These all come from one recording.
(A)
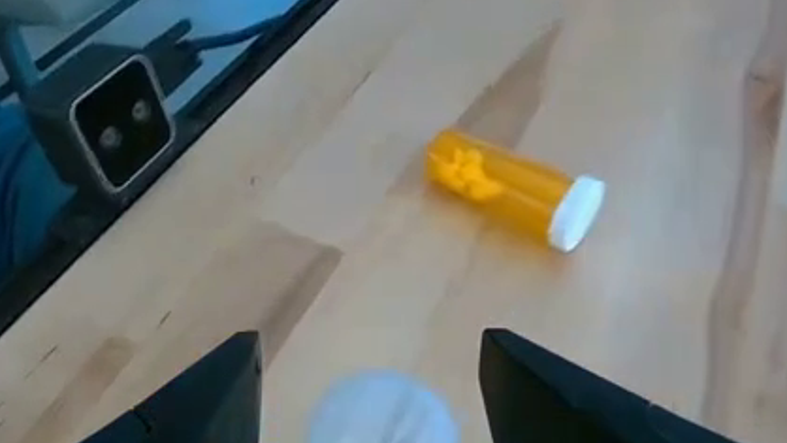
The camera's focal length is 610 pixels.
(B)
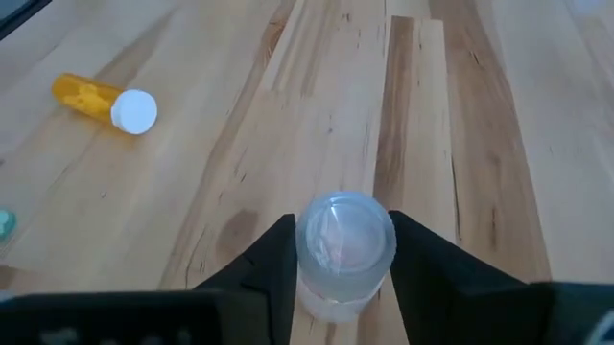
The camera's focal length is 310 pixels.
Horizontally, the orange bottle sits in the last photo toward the left.
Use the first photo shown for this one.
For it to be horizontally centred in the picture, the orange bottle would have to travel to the left.
